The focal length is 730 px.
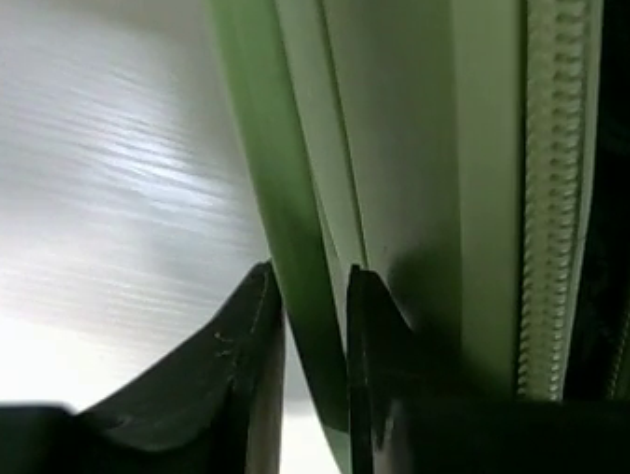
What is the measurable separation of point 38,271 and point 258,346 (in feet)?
0.39

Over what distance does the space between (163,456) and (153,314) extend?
0.18 meters

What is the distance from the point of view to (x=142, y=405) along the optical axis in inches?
3.18

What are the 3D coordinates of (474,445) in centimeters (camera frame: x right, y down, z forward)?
(0.7, 0.9, 3.3)

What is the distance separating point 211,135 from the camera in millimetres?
196

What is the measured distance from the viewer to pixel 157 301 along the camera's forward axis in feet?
0.73

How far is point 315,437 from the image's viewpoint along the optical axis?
28.9 centimetres

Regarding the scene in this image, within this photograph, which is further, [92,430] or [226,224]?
[226,224]

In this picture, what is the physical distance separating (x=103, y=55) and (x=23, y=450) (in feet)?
0.49

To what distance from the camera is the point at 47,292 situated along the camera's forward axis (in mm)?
206

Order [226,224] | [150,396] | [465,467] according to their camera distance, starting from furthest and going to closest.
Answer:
1. [226,224]
2. [150,396]
3. [465,467]

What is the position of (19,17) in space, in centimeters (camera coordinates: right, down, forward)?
(-6.5, -4.8, 16.1)

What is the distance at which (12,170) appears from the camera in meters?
0.18

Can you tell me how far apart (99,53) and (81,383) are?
107 millimetres

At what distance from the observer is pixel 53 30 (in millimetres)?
166

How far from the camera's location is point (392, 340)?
0.333ft

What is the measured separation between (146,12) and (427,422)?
0.511ft

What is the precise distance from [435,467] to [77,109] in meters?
0.16

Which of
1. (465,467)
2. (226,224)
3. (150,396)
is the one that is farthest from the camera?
(226,224)

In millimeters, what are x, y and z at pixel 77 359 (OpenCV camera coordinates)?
(-71, 36, 224)

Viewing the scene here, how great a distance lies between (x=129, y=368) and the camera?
23.4cm

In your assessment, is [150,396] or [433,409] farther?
[150,396]

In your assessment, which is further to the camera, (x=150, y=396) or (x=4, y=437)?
(x=150, y=396)
